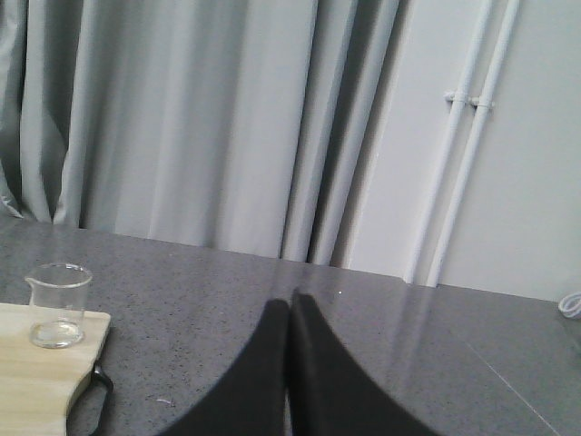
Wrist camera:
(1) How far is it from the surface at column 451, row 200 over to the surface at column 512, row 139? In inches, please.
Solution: It's about 6.1 inches.
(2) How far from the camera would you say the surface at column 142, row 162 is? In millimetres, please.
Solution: It's 761 millimetres away.
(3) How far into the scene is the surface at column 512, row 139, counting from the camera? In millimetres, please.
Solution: 821 millimetres or so.
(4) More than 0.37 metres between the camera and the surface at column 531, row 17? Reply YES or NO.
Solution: YES
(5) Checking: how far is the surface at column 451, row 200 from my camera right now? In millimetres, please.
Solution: Around 825 millimetres.
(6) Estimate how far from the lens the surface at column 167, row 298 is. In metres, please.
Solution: It's roughly 0.569 metres from the lens.
